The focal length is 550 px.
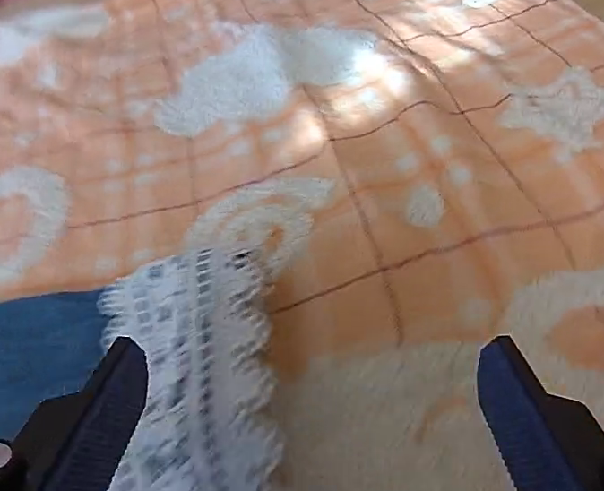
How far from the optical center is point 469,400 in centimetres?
16.2

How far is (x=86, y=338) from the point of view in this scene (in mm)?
214

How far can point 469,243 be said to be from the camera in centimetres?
20.3

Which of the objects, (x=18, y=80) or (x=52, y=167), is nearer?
(x=52, y=167)

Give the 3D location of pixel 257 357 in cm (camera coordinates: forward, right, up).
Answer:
(18.3, -1.5, -3.8)

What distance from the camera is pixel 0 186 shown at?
1.073ft

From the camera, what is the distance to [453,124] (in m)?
0.25

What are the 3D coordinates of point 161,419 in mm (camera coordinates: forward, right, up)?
(171, -46, -58)

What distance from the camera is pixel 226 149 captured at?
0.940 feet

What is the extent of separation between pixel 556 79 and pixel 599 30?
0.196ft

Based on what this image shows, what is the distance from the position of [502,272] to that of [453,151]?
0.227ft

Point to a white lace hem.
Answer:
(202, 410)

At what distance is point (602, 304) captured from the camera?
17.0 cm

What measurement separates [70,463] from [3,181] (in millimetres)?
312

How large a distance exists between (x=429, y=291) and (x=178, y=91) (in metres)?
0.23

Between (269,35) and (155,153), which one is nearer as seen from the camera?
(155,153)

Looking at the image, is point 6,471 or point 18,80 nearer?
point 6,471

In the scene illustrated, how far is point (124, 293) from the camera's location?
0.728ft
